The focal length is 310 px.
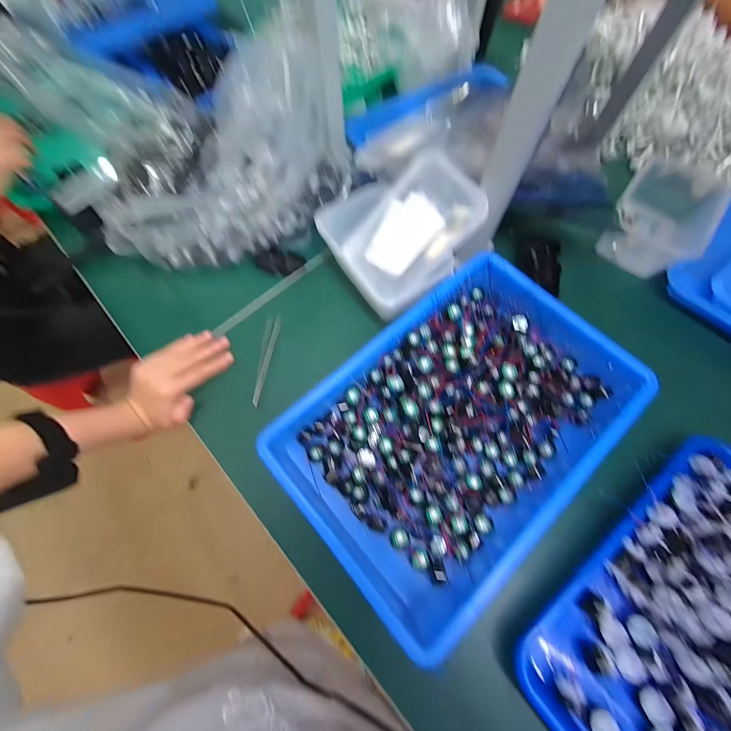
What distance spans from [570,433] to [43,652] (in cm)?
140.9

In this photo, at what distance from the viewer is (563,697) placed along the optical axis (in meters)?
0.27

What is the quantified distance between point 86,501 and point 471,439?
1.21m

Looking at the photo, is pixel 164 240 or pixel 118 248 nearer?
pixel 118 248

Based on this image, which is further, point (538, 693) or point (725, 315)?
point (725, 315)

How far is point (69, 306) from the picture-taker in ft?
2.32

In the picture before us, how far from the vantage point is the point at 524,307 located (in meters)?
0.39

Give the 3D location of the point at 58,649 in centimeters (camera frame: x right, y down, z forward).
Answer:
(-86.0, 79.6, 86.9)

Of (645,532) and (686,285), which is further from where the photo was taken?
(686,285)

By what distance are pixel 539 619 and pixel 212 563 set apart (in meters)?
1.09

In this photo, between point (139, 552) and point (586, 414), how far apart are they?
130.3cm

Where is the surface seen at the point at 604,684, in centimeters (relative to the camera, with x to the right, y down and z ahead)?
(21.4, 28.5, 27.7)

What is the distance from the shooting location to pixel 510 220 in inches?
18.69

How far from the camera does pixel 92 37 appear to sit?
65.4 centimetres

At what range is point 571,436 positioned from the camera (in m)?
0.34

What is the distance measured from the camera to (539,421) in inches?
13.97

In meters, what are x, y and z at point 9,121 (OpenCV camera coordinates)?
(-0.548, -0.376, 0.477)

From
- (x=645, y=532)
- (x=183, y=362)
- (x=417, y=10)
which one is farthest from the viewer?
(x=417, y=10)

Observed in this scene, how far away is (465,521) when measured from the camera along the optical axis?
0.32m

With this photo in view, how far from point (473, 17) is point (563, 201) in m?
0.38

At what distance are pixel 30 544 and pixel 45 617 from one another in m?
0.21

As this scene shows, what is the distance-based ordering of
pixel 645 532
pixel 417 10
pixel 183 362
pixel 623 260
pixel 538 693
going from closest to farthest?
1. pixel 538 693
2. pixel 645 532
3. pixel 183 362
4. pixel 623 260
5. pixel 417 10

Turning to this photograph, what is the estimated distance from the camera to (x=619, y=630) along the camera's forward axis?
286 mm
